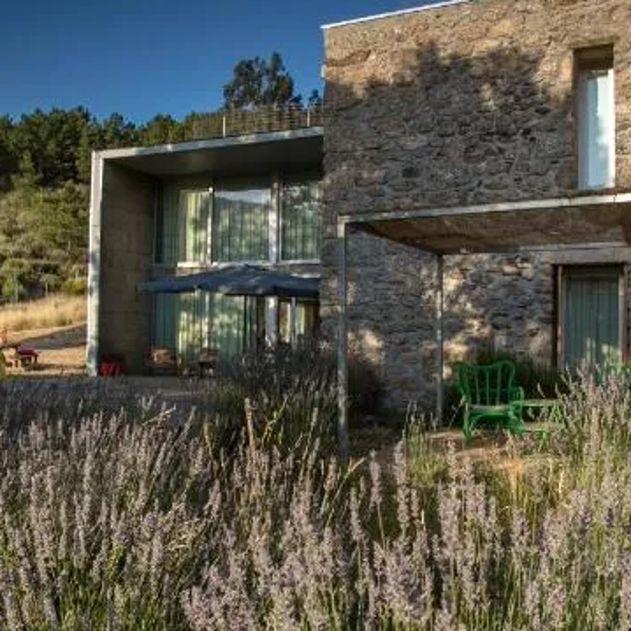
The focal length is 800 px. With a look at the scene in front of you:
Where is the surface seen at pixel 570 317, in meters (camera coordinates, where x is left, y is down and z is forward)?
(-3.45, 0.03, 10.72)

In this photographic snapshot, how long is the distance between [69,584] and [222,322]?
14.0 m

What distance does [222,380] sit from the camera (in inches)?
263

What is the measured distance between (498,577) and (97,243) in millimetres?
14084

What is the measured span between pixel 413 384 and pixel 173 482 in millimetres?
7515

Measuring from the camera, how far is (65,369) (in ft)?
54.0

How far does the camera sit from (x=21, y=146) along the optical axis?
44.1 metres

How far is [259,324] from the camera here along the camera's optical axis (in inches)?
624

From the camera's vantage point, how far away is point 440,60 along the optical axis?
1094cm

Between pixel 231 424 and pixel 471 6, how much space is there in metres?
7.60

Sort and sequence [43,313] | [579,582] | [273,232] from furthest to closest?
[43,313], [273,232], [579,582]

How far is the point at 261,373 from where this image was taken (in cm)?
658

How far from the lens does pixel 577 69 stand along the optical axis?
33.7 ft

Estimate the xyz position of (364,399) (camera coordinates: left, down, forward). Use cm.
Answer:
(-67, 115, 1079)

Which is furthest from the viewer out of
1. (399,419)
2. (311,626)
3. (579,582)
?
(399,419)

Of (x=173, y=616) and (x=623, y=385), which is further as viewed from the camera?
(x=623, y=385)

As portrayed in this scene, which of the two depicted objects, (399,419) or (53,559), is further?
(399,419)

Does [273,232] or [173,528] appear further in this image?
[273,232]

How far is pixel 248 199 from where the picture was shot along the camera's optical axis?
16.8 m

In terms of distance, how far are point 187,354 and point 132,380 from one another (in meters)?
2.83

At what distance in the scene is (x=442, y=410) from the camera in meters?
9.89

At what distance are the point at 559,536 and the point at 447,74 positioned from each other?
9694mm

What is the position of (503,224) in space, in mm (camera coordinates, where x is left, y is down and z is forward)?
(-1609, -780, 6802)
